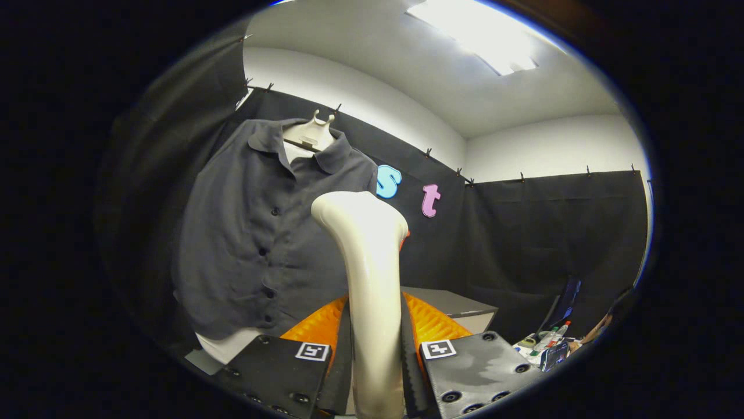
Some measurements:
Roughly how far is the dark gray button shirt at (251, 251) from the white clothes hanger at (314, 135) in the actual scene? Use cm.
35.2

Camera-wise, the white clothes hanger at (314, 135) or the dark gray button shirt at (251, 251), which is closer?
dark gray button shirt

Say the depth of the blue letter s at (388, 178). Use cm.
122.4

